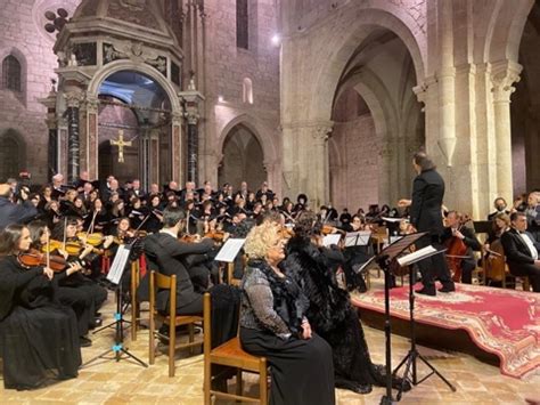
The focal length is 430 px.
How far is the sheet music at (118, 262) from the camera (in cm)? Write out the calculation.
Opposite edges: (125, 244), (111, 283)
Actual size: about 38.0 cm
Size in the image = sqrt((125 - 111)^2 + (283 - 244)^2) = 41 px
Depth = focal length * actual size / size in the image = 430 * 38.0 / 41 = 398.5 cm
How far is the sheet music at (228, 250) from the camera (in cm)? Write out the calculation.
Opposite edges: (214, 260), (245, 239)
Actual size: about 39.9 cm
Size in the image = sqrt((245 - 214)^2 + (260 - 239)^2) = 37 px
Depth = focal length * actual size / size in the image = 430 * 39.9 / 37 = 463.7 cm
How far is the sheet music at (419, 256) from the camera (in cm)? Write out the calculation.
Opposite edges: (398, 264), (436, 249)
Actual size: about 31.4 cm
Size in the image = sqrt((436 - 398)^2 + (264 - 249)^2) = 41 px
Depth = focal length * actual size / size in the image = 430 * 31.4 / 41 = 329.3 cm
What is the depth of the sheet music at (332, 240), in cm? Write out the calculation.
Opposite edges: (322, 240), (340, 239)
Actual size: about 24.0 cm
Size in the image = sqrt((340 - 322)^2 + (240 - 239)^2) = 18 px
Depth = focal length * actual size / size in the image = 430 * 24.0 / 18 = 573.3 cm
